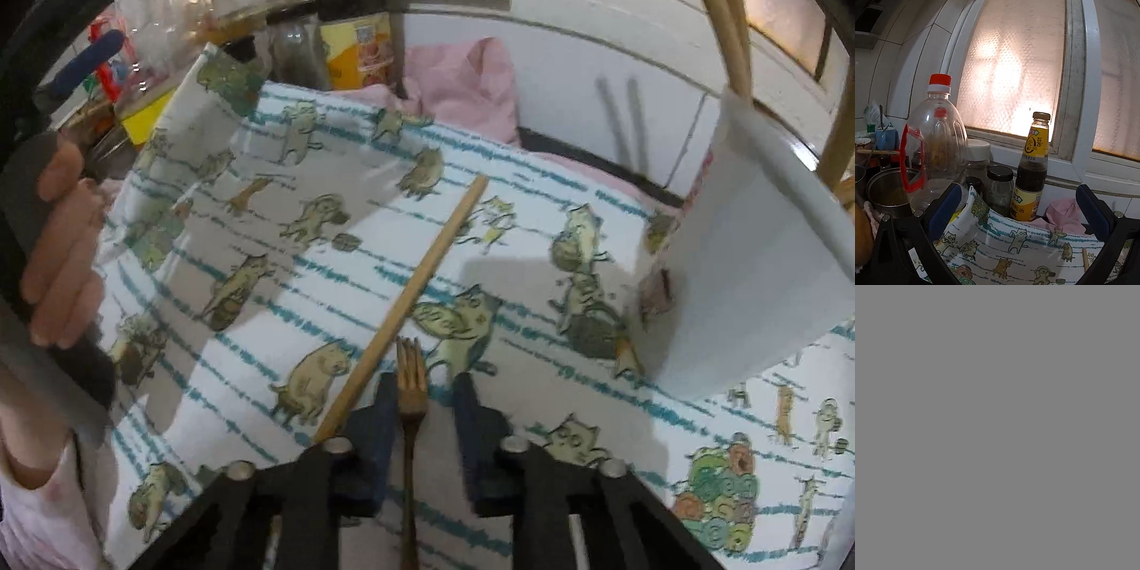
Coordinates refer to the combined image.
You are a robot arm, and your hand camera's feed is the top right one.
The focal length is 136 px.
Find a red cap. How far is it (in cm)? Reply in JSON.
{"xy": [940, 79], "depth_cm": 13.2}
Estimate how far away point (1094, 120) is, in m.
0.24
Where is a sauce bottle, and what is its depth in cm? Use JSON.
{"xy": [1033, 172], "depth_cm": 23.4}
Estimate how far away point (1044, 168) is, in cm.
23.8
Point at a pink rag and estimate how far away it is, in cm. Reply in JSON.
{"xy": [1064, 215], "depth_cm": 23.4}
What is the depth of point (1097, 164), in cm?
31.1
